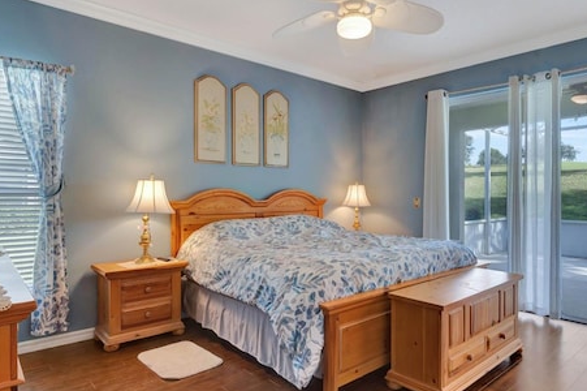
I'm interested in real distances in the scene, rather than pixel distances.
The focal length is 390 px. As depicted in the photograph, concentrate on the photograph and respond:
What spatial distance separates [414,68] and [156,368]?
438 centimetres

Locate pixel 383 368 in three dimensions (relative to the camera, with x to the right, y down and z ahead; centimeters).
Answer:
(65, 123, 274)

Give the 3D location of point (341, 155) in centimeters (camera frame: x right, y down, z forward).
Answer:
(71, -57, 552)

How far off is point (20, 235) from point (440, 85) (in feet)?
15.2

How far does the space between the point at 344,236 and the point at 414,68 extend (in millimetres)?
2465

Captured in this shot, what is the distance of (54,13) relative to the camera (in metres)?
3.32

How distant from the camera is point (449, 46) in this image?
4117 mm

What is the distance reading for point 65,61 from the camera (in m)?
3.38

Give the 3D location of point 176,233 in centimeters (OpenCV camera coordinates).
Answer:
(-114, 38, 393)

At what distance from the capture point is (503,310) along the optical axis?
109 inches

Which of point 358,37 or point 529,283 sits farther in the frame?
point 529,283

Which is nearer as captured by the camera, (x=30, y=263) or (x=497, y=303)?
(x=497, y=303)

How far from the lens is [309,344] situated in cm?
227

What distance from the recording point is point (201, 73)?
4.14 meters

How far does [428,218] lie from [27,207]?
4.12m

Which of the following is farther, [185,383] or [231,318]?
[231,318]

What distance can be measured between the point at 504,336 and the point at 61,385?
3.07m

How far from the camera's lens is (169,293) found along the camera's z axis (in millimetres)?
3497

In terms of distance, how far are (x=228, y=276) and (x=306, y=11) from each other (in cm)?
236

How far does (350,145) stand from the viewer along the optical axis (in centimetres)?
564

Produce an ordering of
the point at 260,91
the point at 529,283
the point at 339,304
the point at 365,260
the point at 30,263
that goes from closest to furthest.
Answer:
the point at 339,304
the point at 365,260
the point at 30,263
the point at 529,283
the point at 260,91

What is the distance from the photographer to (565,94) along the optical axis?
14.1 ft

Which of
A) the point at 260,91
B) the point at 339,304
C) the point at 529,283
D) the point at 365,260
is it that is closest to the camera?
the point at 339,304
